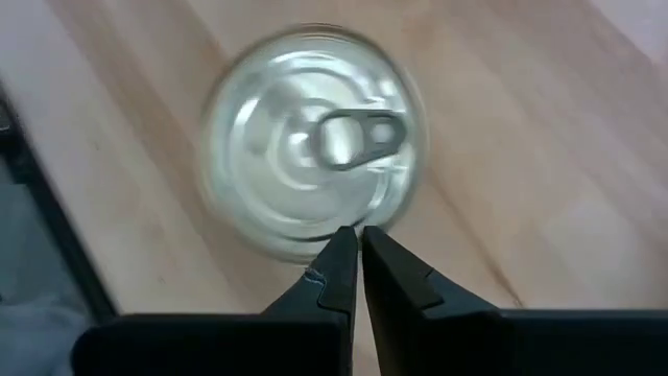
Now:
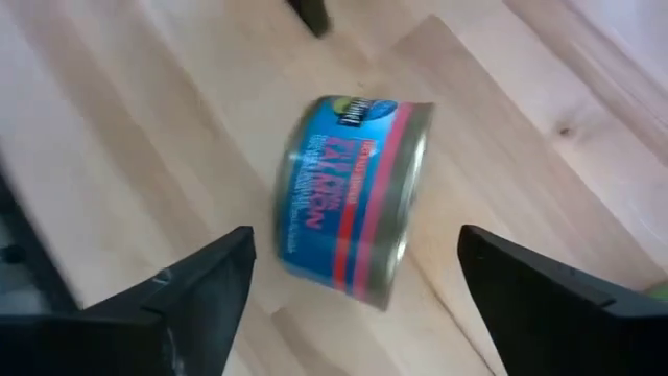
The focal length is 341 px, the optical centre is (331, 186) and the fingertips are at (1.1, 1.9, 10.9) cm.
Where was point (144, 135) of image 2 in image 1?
[148, 81]
